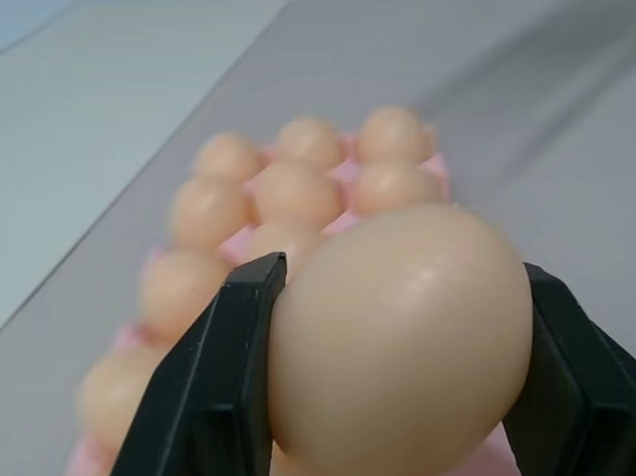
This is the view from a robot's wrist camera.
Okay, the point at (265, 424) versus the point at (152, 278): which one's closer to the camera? The point at (265, 424).
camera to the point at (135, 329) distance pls 18.2 centimeters.
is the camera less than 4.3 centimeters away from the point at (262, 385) Nope.
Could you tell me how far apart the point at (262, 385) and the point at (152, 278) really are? 12.9 centimeters.
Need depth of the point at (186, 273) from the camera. 18.7 centimeters.
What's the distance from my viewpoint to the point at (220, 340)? 6.9 centimeters.
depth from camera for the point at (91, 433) 15.7 centimeters.
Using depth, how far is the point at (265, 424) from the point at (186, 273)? 12.3 centimeters.
